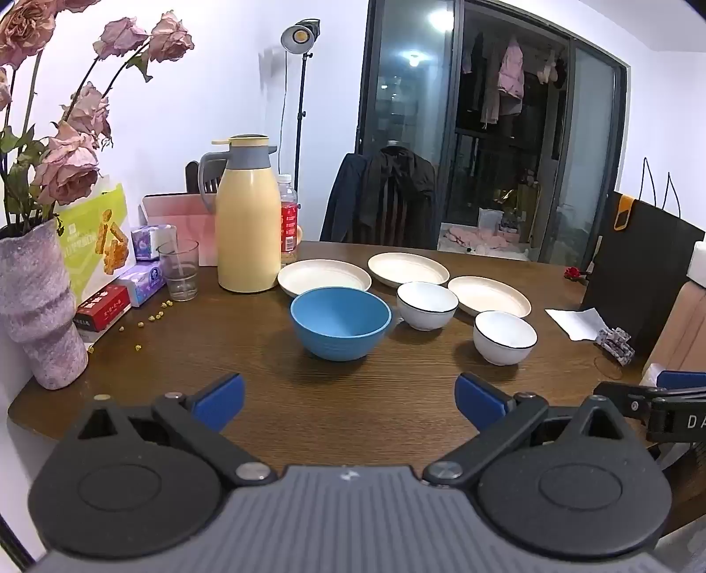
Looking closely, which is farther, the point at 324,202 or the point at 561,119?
the point at 561,119

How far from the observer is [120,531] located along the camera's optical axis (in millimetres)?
34

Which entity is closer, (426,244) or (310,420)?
(310,420)

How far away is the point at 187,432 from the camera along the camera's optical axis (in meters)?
0.073

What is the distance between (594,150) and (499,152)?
1.611m

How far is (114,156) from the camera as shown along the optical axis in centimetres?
54.8

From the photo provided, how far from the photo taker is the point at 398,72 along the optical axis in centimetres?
193.7

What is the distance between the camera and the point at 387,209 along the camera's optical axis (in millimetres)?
1593

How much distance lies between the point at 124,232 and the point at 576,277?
4.143 feet

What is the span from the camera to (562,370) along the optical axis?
19.82 inches

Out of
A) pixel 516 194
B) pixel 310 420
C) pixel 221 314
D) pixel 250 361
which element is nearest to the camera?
pixel 310 420

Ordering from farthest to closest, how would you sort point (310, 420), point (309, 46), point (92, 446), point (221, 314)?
1. point (309, 46)
2. point (221, 314)
3. point (310, 420)
4. point (92, 446)

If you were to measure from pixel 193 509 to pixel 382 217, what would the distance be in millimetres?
1625

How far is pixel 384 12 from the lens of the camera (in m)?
1.685

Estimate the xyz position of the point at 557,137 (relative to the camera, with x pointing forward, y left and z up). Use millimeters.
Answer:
(3234, -2621, 2000)

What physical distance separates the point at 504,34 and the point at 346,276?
3300mm

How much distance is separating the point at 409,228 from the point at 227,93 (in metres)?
1.093

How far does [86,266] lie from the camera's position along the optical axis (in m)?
0.446

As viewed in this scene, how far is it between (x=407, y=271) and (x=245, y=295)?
1.313 feet

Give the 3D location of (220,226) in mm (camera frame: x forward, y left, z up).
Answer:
(612, 262, 135)

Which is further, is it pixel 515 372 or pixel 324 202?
pixel 324 202

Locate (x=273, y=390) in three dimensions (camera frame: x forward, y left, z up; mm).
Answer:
(428, 107, -131)

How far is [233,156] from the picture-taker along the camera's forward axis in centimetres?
56.6
